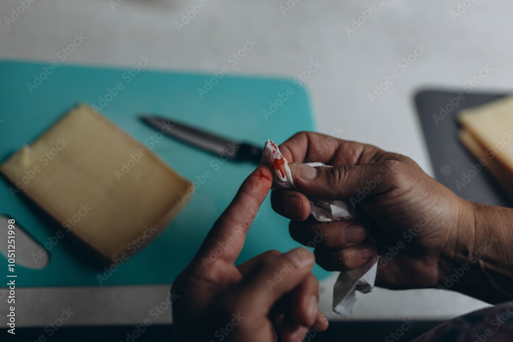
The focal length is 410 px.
Prompt: i need the depth for the crumpled tissue
In inches, please. Round it. Answer in JSON.
Response: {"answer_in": 12}

Prompt: depth of the knife located at (205, 139)
In inches, please. Round it. Answer in JSON.
Response: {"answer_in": 15}

Prompt: The point at (164, 14) closer than the point at (499, 258)? Answer in JSON.
Response: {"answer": false}

Prompt: For the log: distance between the crumpled tissue located at (326, 215) and the knife located at (205, 139) in inches? Round it. Answer in JSON.
Response: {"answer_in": 6}

